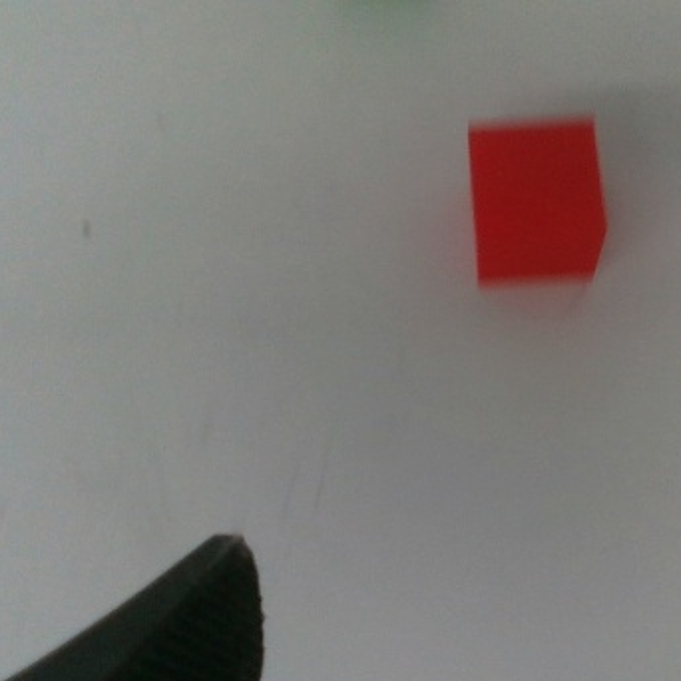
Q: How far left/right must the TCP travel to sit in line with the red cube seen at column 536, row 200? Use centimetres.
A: 1.2 centimetres right.
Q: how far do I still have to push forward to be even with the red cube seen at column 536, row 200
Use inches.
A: 9.3 inches forward.
